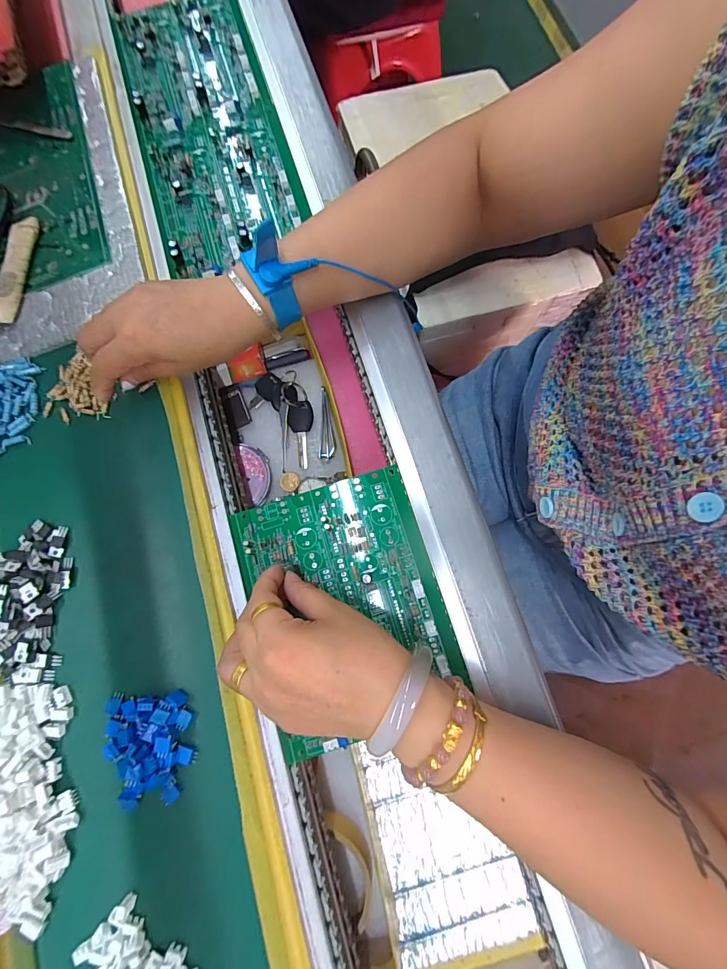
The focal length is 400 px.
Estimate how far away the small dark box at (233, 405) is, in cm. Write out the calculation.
Edge pixels: (229, 386), (242, 428)
Actual size ≈ 4.5 cm
Size in pixels = √((242 − 229)² + (428 − 386)²) = 44 px
Distance from the camera = focal length × actual size ÷ size in pixels = 400 × 4.5 ÷ 44 = 40.9 cm
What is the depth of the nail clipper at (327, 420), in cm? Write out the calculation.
Edge pixels: (327, 391), (325, 461)
Actual size ≈ 7.1 cm
Size in pixels = √((327 − 325)² + (461 − 391)²) = 70 px
Distance from the camera = focal length × actual size ÷ size in pixels = 400 × 7.1 ÷ 70 = 40.6 cm
